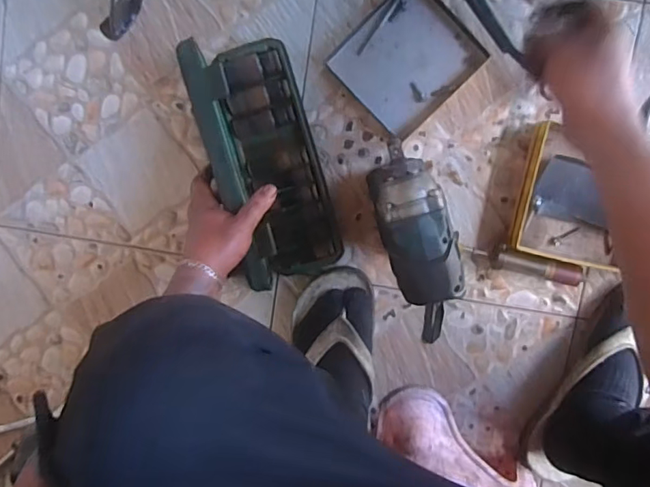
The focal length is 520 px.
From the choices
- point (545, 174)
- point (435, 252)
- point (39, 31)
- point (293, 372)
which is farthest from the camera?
point (39, 31)

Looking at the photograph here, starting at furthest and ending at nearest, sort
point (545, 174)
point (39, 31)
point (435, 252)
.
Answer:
point (39, 31), point (545, 174), point (435, 252)

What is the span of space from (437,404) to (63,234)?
0.56 metres

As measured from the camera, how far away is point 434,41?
0.65 m

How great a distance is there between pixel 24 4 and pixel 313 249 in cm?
49.7

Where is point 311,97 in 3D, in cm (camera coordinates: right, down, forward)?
(-1.7, -19.1, 67.7)

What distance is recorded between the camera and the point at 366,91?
66.4cm

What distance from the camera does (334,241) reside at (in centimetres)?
68.5

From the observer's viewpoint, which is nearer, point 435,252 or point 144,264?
point 435,252

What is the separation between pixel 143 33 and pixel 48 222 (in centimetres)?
28.6

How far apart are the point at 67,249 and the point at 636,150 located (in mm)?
692

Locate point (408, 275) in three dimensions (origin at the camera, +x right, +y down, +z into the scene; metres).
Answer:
(0.076, 0.029, 0.461)

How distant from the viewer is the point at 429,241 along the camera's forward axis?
0.45m

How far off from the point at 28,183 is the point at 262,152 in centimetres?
32.9

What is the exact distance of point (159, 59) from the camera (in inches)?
27.04

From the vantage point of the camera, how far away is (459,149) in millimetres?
664

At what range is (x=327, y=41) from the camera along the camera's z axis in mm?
662

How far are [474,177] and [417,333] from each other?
8.73 inches

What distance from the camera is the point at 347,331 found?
2.108 ft

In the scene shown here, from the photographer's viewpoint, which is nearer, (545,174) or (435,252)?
(435,252)

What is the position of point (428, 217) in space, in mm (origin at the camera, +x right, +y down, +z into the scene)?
(90, -23, 444)

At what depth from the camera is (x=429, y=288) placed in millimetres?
459

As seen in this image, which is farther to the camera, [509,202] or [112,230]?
[112,230]
